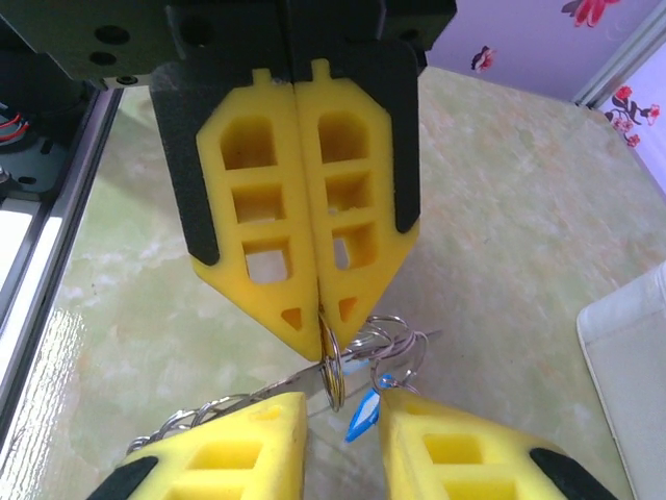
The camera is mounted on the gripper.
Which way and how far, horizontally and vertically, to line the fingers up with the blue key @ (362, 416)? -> right 0.016 m and down 0.139 m
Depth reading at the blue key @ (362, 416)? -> 0.268 m
